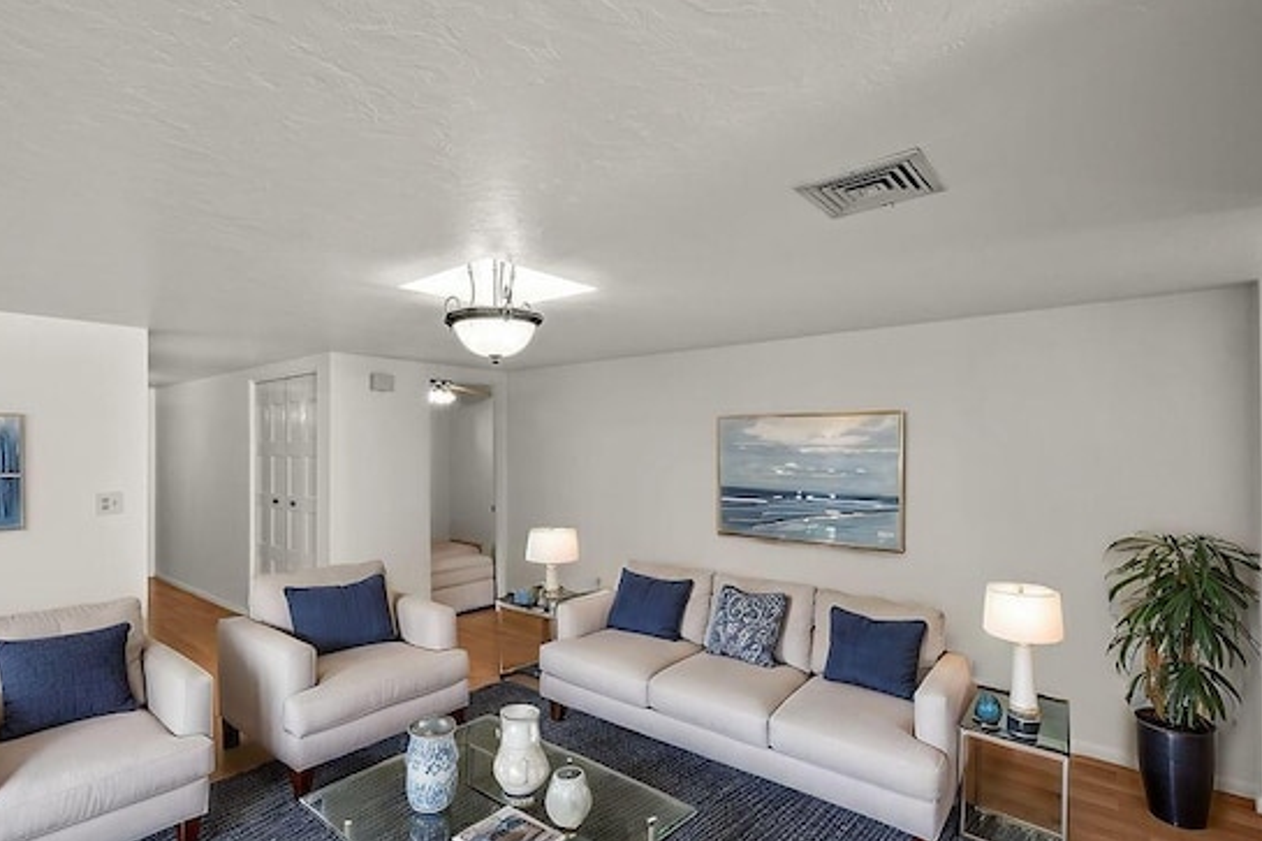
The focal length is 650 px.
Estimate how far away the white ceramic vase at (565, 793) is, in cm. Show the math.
Edge pixels: (569, 762), (569, 832)
Actual span: about 21.9 cm
Span in pixels = 832 - 762 = 70 px
Distance from the camera = focal length * actual span / span in pixels = 650 * 21.9 / 70 = 203.4 cm
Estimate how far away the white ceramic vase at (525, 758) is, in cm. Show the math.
Edge pixels: (522, 703), (521, 801)
Actual span: about 33.8 cm
Span in pixels = sqrt((522 - 521)^2 + (801 - 703)^2) = 98 px
Distance from the camera = focal length * actual span / span in pixels = 650 * 33.8 / 98 = 224.2 cm
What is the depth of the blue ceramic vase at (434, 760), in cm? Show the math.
Edge pixels: (431, 717), (431, 815)
Actual span: about 32.9 cm
Span in pixels = 815 - 717 = 98 px
Distance from the camera = focal length * actual span / span in pixels = 650 * 32.9 / 98 = 218.2 cm
